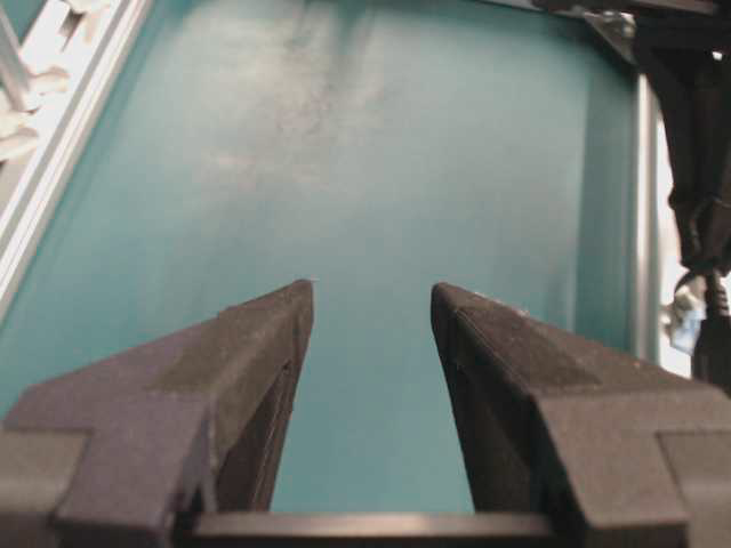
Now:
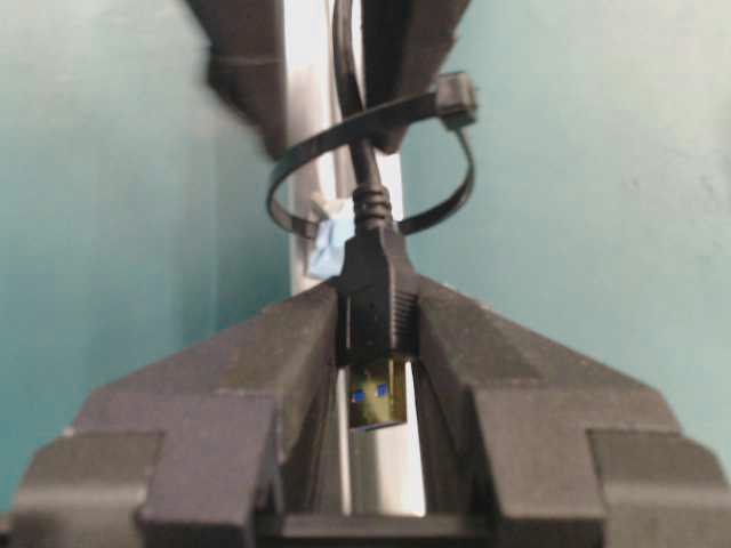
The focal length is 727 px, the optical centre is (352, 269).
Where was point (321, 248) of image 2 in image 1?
[686, 328]
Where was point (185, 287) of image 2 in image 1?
hidden
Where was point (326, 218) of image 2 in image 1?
[690, 308]
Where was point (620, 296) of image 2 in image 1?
out of view
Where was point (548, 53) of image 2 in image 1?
out of view
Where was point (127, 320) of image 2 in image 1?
hidden
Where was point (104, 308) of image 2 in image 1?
hidden
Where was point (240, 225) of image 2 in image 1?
[592, 309]
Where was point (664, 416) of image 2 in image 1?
on the gripper
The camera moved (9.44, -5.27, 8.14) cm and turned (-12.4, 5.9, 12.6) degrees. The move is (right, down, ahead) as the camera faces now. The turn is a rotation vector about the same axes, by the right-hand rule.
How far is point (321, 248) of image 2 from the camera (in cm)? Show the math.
Match in image 1: (686, 328)
Lens distortion: small
With the camera's turn undone = (686, 328) rotated by (12.4, -5.9, -12.6) degrees = (592, 107)
Shift in x = 592 - 321 = 271 px
Pixels from centre = 592 - 352 = 240 px
Depth = (focal length · move right - pixels from centre · move ahead) / shift = (727 · 9.44 - 240 · 8.14) / 271 = (6862.88 - 1953.6) / 271 = 4909.28 / 271 = 18.1 cm
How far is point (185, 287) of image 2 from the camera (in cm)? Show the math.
Match in image 1: hidden, so can't triangulate
Depth by eye ≈ 21.0 cm
